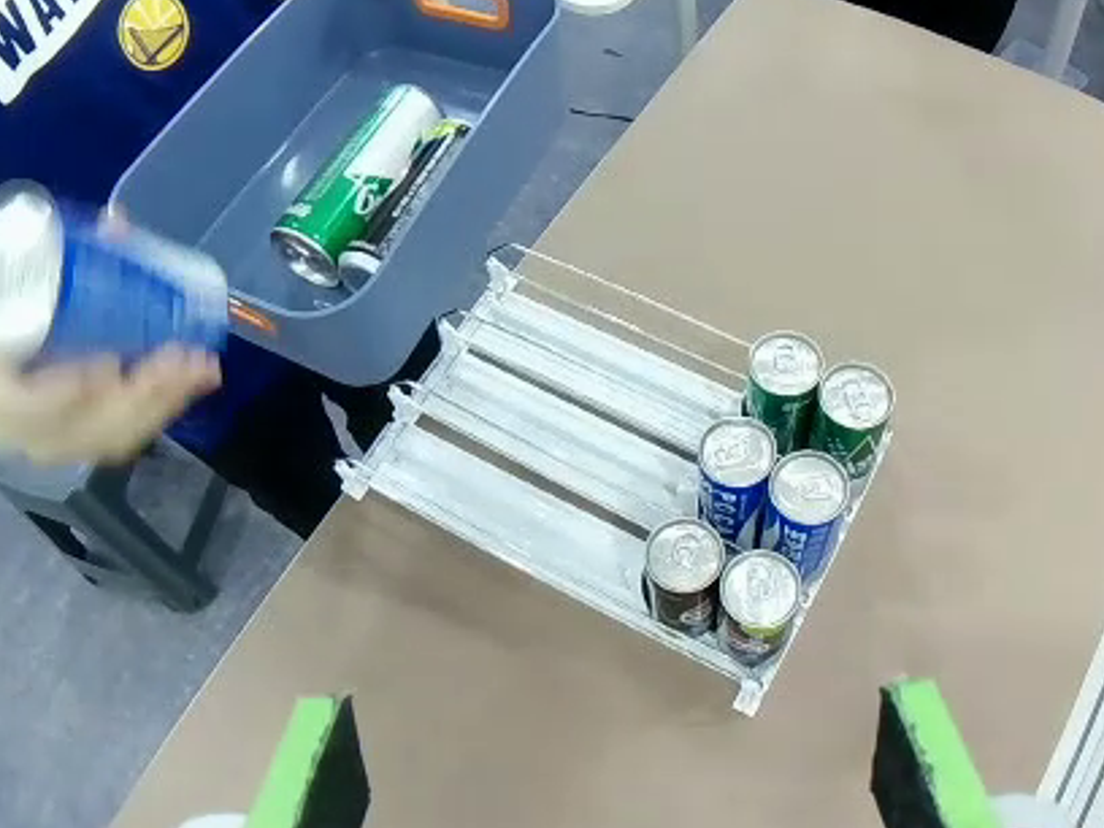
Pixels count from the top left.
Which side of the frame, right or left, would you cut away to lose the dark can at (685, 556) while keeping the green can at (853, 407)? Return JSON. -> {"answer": "left"}
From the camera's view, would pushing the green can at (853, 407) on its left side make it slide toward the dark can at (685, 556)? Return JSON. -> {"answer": "no"}
